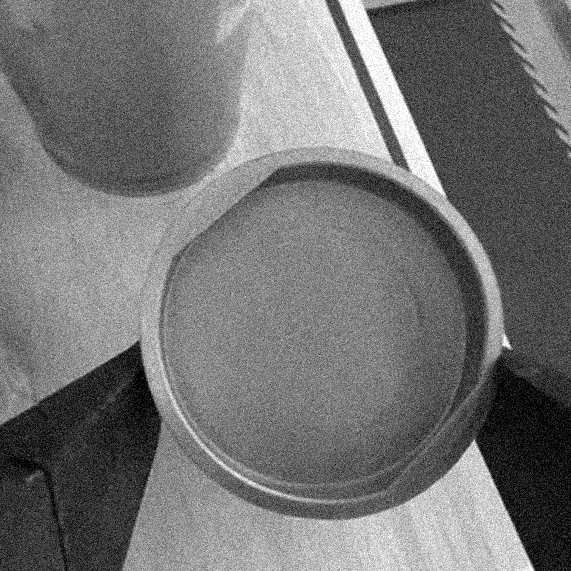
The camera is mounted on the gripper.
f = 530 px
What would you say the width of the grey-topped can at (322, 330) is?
2.6 inches.
